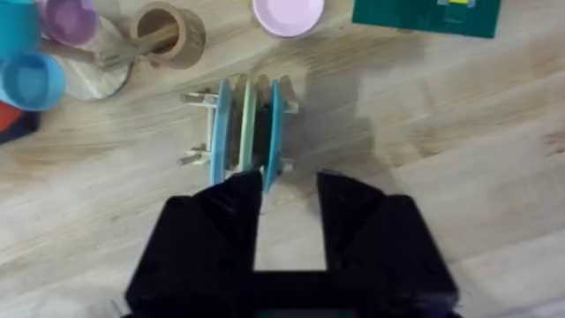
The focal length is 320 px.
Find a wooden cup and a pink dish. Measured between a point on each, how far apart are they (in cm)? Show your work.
Wooden cup: at (169, 33), depth: about 33.7 cm
Pink dish: at (289, 14), depth: about 36.5 cm
Difference in the image plane: about 12.9 cm
Depth difference = 36.5 - 33.7 = 2.8 cm
Total distance = sqrt(difference in the image plane^2 + depth difference^2) = sqrt(12.9^2 + 2.8^2) = 13.2 cm
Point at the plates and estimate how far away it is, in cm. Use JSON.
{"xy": [245, 132], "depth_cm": 27.6}
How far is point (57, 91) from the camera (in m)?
0.323
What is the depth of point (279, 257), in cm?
40.6
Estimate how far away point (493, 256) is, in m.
0.394
